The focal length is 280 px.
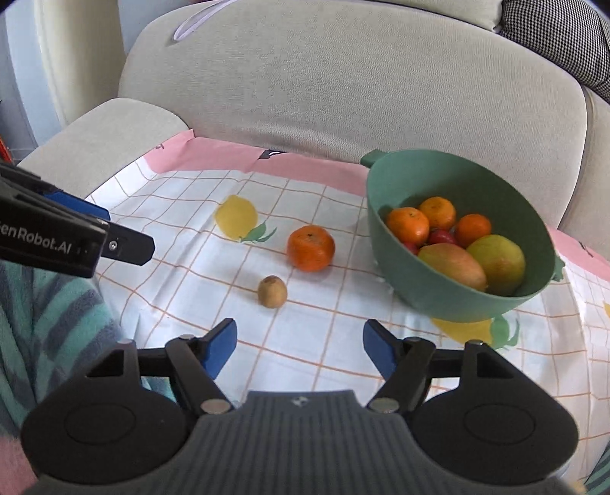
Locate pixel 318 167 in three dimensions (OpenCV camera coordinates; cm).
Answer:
(1.8, -11.1, 38.8)

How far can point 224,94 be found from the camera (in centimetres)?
45.0

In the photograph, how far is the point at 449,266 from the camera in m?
0.207

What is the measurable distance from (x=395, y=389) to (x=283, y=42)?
499 mm

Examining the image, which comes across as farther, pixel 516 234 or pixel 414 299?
pixel 516 234

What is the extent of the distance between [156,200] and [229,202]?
11.1cm

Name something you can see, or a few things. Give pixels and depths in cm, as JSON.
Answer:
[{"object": "white checked plastic cloth", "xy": [183, 289], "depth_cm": 25.5}, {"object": "beige fabric sofa", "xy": [344, 87], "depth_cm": 39.5}, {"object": "tilted green plastic colander bowl", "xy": [458, 305], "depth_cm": 18.3}, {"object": "small brown kiwi-like fruit", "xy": [272, 291], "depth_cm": 23.4}, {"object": "round orange mandarin", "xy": [310, 248], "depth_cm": 25.1}]

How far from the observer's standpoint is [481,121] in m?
0.354

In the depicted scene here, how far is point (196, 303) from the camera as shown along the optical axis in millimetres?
248

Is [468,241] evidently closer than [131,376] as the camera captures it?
No

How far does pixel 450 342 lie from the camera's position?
0.723 ft

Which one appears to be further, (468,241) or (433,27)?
(433,27)

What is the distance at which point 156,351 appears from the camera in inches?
3.13

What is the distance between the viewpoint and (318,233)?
0.848ft

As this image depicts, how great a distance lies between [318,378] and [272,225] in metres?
0.171

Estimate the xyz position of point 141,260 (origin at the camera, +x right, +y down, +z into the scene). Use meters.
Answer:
(-0.095, 0.007, 0.146)

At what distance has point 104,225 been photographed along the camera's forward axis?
113 mm

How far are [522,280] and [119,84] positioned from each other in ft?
2.734
